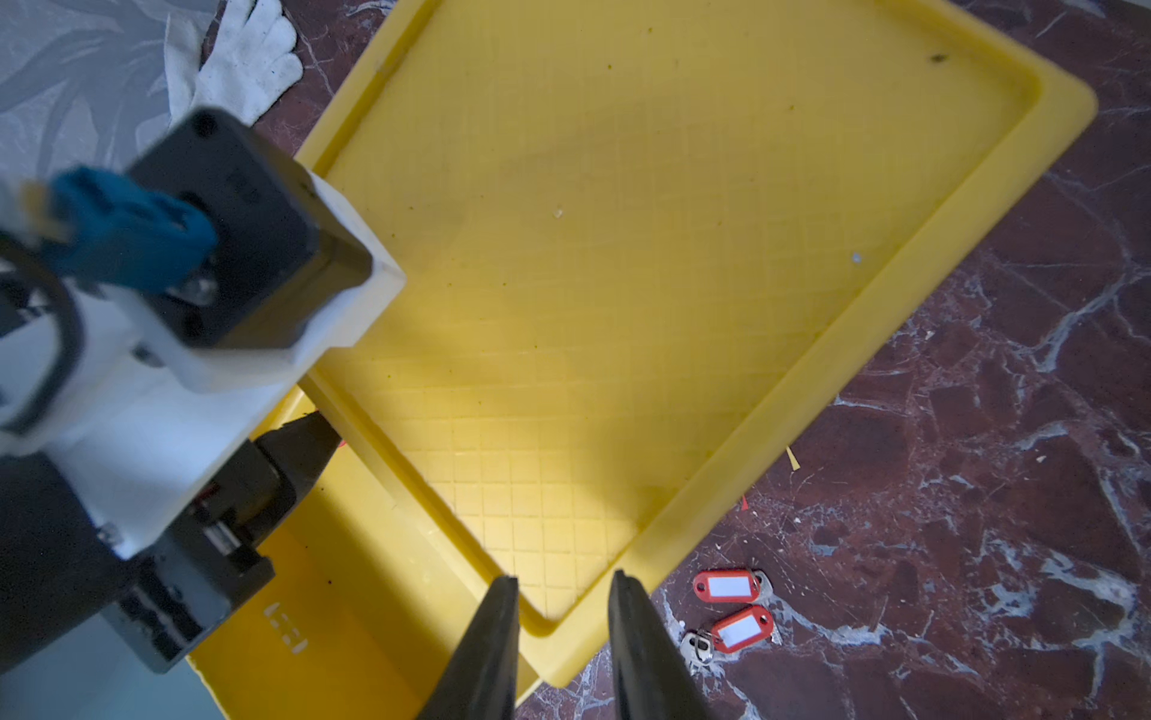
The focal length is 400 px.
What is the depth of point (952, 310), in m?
0.291
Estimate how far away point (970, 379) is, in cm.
28.8
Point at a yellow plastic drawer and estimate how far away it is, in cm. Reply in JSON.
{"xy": [669, 196], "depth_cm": 12.1}
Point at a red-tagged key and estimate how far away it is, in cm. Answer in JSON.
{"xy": [749, 626], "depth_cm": 31.3}
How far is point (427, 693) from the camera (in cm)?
21.5
